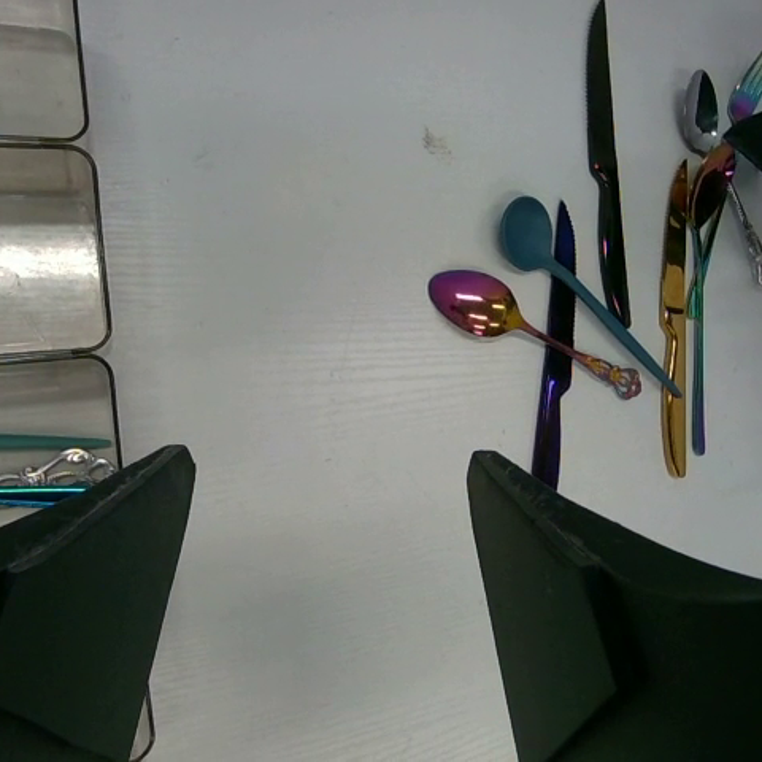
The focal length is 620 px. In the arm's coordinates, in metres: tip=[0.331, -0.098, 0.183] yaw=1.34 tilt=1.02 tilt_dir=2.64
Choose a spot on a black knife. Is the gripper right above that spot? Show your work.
Black knife: at (597, 80)
Where the gripper would land: (210, 451)
Error right in the image ~ 0.234 m
Error up in the image ~ 0.234 m
Image right, in the arm's axes = (cos(yaw), sin(yaw)) = (cos(1.34), sin(1.34)) = (0.229, 0.973)
Image up, in the arm's axes = (-sin(yaw), cos(yaw)) = (-0.973, 0.229)
Move = error right * image right + error up * image up = 0.234 * (0.229, 0.973) + 0.234 * (-0.973, 0.229) = (-0.174, 0.281) m
Target = tip + move = (0.331, -0.098) + (-0.174, 0.281) = (0.157, 0.183) m
Length of the move = sqrt((-0.174)**2 + 0.281**2) = 0.331 m
Lined up (within 0.02 m)? 0.331 >= 0.02, so no
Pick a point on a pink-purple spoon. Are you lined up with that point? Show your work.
Pink-purple spoon: at (473, 300)
Where the gripper would land: (210, 451)
Error right in the image ~ 0.139 m
Error up in the image ~ 0.082 m
Image right, in the arm's axes = (cos(yaw), sin(yaw)) = (cos(1.34), sin(1.34)) = (0.229, 0.973)
Image up, in the arm's axes = (-sin(yaw), cos(yaw)) = (-0.973, 0.229)
Move = error right * image right + error up * image up = 0.139 * (0.229, 0.973) + 0.082 * (-0.973, 0.229) = (-0.048, 0.154) m
Target = tip + move = (0.331, -0.098) + (-0.048, 0.154) = (0.283, 0.056) m
Length of the move = sqrt((-0.048)**2 + 0.154**2) = 0.161 m
Lined up (within 0.02 m)? 0.161 >= 0.02, so no
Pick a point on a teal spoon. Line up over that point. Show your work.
Teal spoon: at (526, 229)
Where the gripper would land: (210, 451)
Error right in the image ~ 0.170 m
Error up in the image ~ 0.125 m
Image right, in the arm's axes = (cos(yaw), sin(yaw)) = (cos(1.34), sin(1.34)) = (0.229, 0.973)
Image up, in the arm's axes = (-sin(yaw), cos(yaw)) = (-0.973, 0.229)
Move = error right * image right + error up * image up = 0.170 * (0.229, 0.973) + 0.125 * (-0.973, 0.229) = (-0.083, 0.194) m
Target = tip + move = (0.331, -0.098) + (-0.083, 0.194) = (0.248, 0.096) m
Length of the move = sqrt((-0.083)**2 + 0.194**2) = 0.211 m
Lined up already (within 0.02 m)? 0.211 >= 0.02, so no
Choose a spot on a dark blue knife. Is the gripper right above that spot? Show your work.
Dark blue knife: at (561, 297)
Where the gripper would land: (210, 451)
Error right in the image ~ 0.206 m
Error up in the image ~ 0.091 m
Image right, in the arm's axes = (cos(yaw), sin(yaw)) = (cos(1.34), sin(1.34)) = (0.229, 0.973)
Image up, in the arm's axes = (-sin(yaw), cos(yaw)) = (-0.973, 0.229)
Move = error right * image right + error up * image up = 0.206 * (0.229, 0.973) + 0.091 * (-0.973, 0.229) = (-0.041, 0.221) m
Target = tip + move = (0.331, -0.098) + (-0.041, 0.221) = (0.290, 0.123) m
Length of the move = sqrt((-0.041)**2 + 0.221**2) = 0.225 m
Lined up (within 0.02 m)? 0.225 >= 0.02, so no
